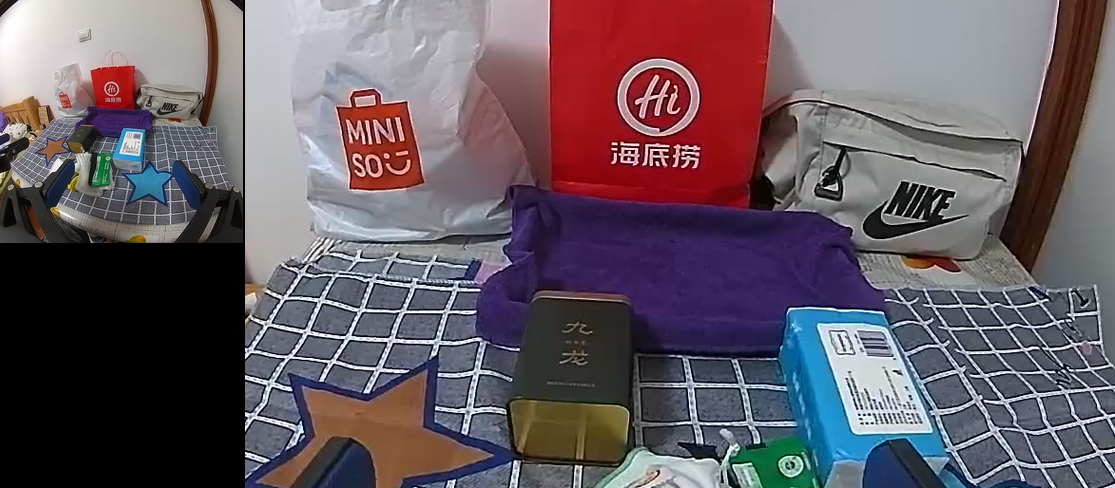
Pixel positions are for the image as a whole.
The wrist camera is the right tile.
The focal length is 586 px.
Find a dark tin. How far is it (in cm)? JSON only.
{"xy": [574, 378], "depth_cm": 37.1}
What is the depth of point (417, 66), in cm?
48.7
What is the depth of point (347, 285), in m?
0.531
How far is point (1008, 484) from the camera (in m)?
0.351
